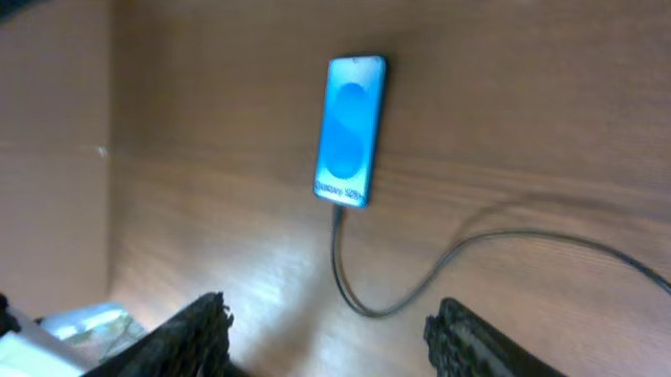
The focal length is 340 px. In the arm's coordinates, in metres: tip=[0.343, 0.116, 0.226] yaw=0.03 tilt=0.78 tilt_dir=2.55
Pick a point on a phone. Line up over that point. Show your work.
Phone: at (358, 72)
Where the gripper would land: (511, 229)
Error right in the picture ≈ -0.147 m
Error up in the picture ≈ 0.155 m
Picture right, in the arm's axes = (cos(yaw), sin(yaw)) = (cos(0.03), sin(0.03)) = (1.000, 0.030)
Picture up, in the arm's axes = (-sin(yaw), cos(yaw)) = (-0.030, 1.000)
Move = error right × picture right + error up × picture up = -0.147 × (1.000, 0.030) + 0.155 × (-0.030, 1.000) = (-0.152, 0.151) m
New position = tip + move = (0.343, 0.116) + (-0.152, 0.151) = (0.191, 0.267) m
Length of the move = √((-0.152)² + 0.151²) = 0.214 m
Lined up before the move (within 0.02 m)? 0.214 ≥ 0.02, so no
